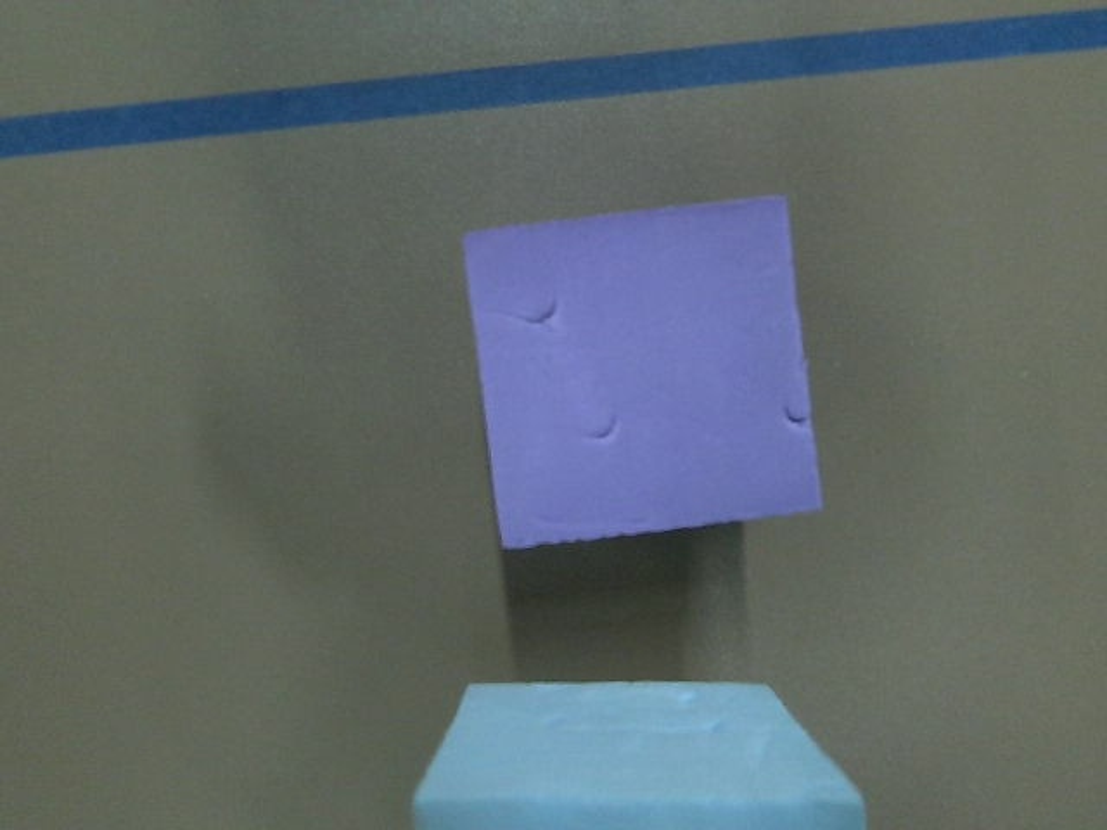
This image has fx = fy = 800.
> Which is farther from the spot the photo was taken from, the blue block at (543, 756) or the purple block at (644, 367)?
The purple block sits farther back.
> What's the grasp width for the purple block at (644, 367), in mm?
It measures about 60 millimeters.
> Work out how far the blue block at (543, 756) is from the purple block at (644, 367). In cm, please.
Straight line: 7.0 centimeters.
